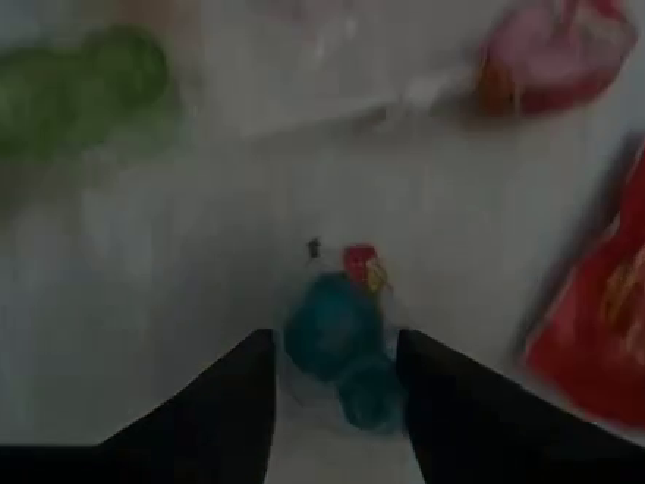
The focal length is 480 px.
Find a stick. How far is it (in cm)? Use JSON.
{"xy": [556, 53], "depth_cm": 9.7}
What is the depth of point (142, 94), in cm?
10.5
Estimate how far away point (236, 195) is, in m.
0.115
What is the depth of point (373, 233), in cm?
11.9
